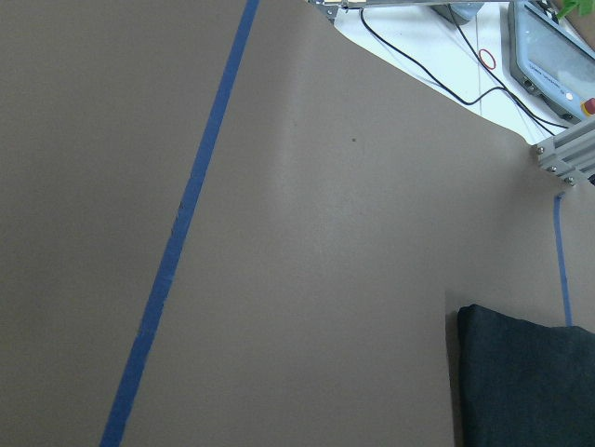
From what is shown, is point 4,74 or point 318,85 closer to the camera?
point 4,74

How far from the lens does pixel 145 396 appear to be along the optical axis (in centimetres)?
24.0

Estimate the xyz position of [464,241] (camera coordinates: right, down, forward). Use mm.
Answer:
(157, 15, 408)

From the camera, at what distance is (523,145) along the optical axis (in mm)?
513

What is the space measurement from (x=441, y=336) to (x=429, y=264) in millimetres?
61

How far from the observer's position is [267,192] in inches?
12.78

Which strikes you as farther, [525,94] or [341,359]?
[525,94]

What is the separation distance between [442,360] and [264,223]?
0.596ft

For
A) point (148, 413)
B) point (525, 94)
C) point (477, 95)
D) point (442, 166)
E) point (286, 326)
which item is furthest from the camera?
point (525, 94)

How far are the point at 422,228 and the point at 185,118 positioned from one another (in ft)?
0.729

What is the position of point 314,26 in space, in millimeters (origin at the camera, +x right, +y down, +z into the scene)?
(16, -190, 412)

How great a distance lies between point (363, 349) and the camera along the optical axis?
31.7cm

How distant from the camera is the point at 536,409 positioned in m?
0.375

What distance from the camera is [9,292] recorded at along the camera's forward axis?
22.8cm

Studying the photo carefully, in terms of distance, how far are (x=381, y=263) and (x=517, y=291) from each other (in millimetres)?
163

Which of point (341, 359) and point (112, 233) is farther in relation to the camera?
point (341, 359)

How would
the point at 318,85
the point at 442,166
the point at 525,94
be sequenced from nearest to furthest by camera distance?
the point at 318,85, the point at 442,166, the point at 525,94

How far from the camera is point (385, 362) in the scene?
321mm

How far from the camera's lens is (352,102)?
0.402 meters

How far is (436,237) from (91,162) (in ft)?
0.941

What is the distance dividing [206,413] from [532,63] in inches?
32.18

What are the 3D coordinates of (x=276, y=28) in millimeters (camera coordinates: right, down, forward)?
(-19, -177, 388)

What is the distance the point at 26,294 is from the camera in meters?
0.231
